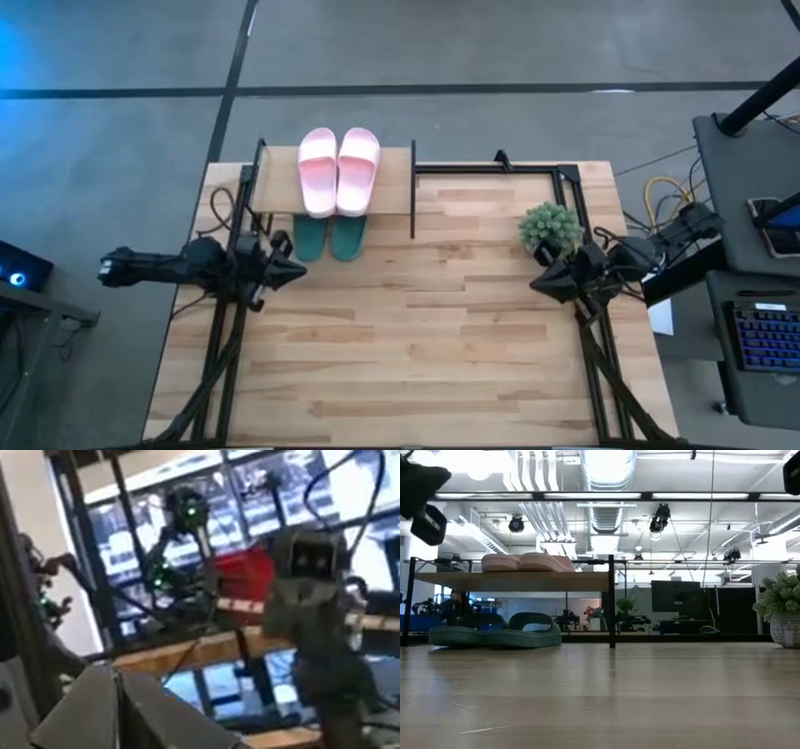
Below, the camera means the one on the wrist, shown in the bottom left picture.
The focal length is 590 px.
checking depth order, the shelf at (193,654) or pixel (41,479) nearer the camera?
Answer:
The shelf at (193,654).
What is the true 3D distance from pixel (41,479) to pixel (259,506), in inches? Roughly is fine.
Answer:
66 in.
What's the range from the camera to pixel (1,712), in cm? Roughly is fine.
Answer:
99 cm.
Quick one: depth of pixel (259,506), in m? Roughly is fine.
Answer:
4.66 m.
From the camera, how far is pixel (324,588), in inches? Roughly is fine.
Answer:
25 in.
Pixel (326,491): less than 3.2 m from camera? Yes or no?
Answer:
No.
